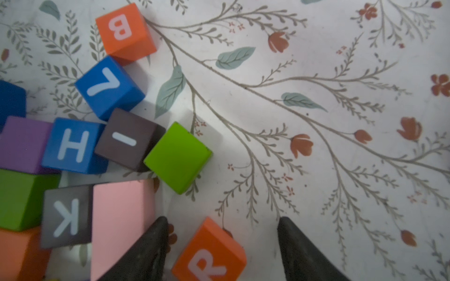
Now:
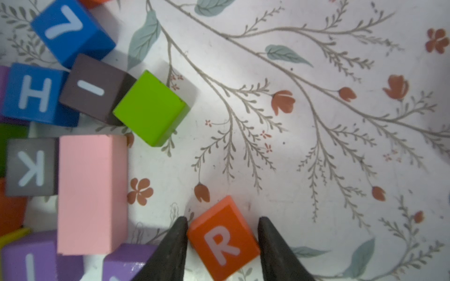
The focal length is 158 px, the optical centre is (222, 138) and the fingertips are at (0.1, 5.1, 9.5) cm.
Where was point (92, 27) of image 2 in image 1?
[128, 85]
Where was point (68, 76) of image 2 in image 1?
[104, 129]
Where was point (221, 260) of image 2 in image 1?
out of view
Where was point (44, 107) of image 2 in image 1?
[80, 158]
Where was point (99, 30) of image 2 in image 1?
[134, 86]
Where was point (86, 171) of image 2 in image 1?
[117, 219]
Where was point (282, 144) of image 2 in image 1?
[303, 187]
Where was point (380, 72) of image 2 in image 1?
[391, 115]
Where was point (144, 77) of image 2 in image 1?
[173, 128]
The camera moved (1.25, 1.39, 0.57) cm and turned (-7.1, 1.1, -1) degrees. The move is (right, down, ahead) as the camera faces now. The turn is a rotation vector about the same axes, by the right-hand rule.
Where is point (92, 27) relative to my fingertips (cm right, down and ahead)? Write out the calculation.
Match in image 1: (128, 85)
Lens distortion: small, but non-square pixels can throw off triangulation
Estimated depth ≈ 9.0 cm
Right of the camera ≈ -7.5 cm
Down from the camera ≈ -5.9 cm
From the fingertips = (right, down, depth) − fingertips = (-7.5, -5.9, 9.0) − (0.1, 5.1, 9.5) = (-7.6, -11.0, -0.5) cm
If I closed now, would that point be between the fingertips? no
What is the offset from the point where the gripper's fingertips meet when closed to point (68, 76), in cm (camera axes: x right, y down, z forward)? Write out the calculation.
Match in image 1: (104, 129)
Lens distortion: small, but non-square pixels can throw off triangulation
Estimated depth ≈ 8.9 cm
Right of the camera ≈ -8.7 cm
Down from the camera ≈ -3.2 cm
From the fingertips = (right, down, depth) − fingertips = (-8.7, -3.2, 8.9) − (0.1, 5.1, 9.5) = (-8.8, -8.3, -0.6) cm
If I closed now, would that point be between the fingertips? no
